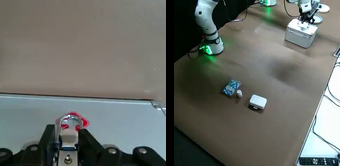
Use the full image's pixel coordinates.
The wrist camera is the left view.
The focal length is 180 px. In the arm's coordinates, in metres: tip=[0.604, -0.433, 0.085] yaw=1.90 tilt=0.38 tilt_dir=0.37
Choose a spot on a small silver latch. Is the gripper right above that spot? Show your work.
Small silver latch: at (68, 145)
Spot straight below the gripper: (69, 134)
Error right in the picture ≈ -0.001 m
Error up in the picture ≈ -0.004 m
Picture right, in the arm's axes = (cos(yaw), sin(yaw)) = (cos(1.90), sin(1.90)) = (-0.323, 0.946)
Picture up, in the arm's axes = (-sin(yaw), cos(yaw)) = (-0.946, -0.323)
Move = error right · picture right + error up · picture up = -0.001 · (-0.323, 0.946) + (-0.004) · (-0.946, -0.323) = (0.004, 0.000) m
New position = tip + move = (0.604, -0.433) + (0.004, 0.000) = (0.608, -0.433) m
Length of the move = √(0.004² + 0.000²) = 0.004 m
Lined up (within 0.02 m)? 0.004 < 0.02, so yes
